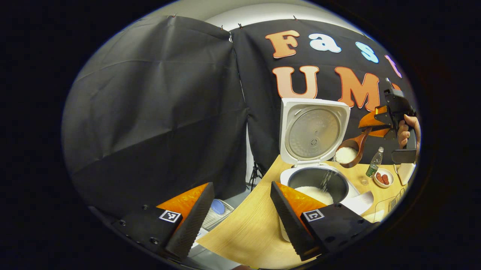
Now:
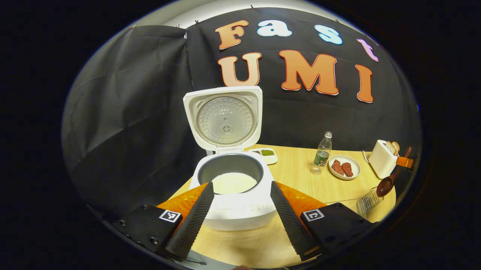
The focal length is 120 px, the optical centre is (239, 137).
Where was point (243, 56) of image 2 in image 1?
[301, 68]
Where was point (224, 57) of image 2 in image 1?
[279, 66]
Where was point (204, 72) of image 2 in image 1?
[255, 80]
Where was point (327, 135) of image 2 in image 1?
[380, 150]
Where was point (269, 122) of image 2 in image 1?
hidden
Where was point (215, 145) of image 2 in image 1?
[297, 158]
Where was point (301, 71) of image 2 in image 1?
[354, 88]
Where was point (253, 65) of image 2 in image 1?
[311, 78]
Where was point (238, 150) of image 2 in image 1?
[316, 164]
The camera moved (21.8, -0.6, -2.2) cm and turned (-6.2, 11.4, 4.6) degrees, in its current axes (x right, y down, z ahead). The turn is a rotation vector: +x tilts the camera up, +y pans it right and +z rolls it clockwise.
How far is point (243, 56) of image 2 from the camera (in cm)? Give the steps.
Same point in image 1: (301, 68)
Lens distortion: too large to triangulate
Depth ~ 63.3 cm
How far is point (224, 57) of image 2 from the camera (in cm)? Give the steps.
Same point in image 1: (279, 66)
Lens distortion: too large to triangulate
Depth ~ 70.1 cm
